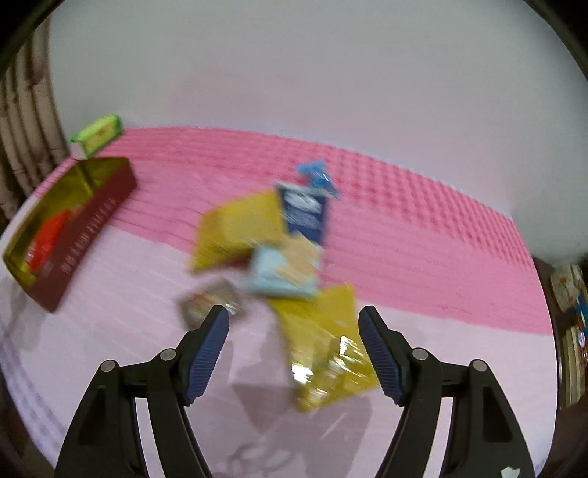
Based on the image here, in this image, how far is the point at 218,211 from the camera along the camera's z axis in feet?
0.686

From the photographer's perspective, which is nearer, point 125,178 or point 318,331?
point 318,331

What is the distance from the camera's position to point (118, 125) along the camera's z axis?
38.5 centimetres

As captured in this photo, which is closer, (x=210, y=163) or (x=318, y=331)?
(x=318, y=331)

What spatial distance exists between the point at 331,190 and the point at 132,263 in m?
0.256

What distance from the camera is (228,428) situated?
0.123 m

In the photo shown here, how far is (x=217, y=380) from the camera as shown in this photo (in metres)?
0.145

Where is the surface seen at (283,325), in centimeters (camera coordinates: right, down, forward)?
(-0.7, 5.9, 16.8)

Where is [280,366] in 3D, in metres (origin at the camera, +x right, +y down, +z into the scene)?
(-0.009, 0.091, 0.159)

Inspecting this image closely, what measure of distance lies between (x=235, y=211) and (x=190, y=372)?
160 millimetres

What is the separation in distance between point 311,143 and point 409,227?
237 millimetres

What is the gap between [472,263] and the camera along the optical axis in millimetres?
247

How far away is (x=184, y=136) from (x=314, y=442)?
51.5cm

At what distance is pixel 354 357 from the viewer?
154 mm

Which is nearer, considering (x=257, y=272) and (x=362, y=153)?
(x=257, y=272)

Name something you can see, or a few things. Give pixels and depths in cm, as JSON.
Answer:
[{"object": "dark blue packet", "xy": [305, 213], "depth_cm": 20.8}, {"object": "light blue packet", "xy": [279, 276], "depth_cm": 17.4}]

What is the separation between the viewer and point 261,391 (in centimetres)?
14.5

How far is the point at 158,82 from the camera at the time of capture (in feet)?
1.110
